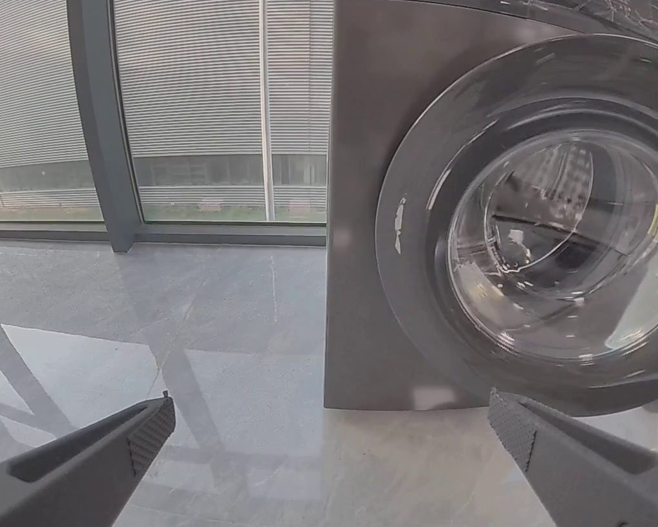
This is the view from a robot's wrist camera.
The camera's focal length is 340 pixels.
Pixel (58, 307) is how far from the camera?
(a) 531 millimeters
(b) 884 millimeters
b
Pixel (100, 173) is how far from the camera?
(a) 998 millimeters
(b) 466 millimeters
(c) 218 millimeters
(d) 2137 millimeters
a
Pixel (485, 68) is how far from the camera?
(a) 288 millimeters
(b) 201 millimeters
a
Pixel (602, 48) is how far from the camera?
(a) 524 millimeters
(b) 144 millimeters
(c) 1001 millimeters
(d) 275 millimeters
d
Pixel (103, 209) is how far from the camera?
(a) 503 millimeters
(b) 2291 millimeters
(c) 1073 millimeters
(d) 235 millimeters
c
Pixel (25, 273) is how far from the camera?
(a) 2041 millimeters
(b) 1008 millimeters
b
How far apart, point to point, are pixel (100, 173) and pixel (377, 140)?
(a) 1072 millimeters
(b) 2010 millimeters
a
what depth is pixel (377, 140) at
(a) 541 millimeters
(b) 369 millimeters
b
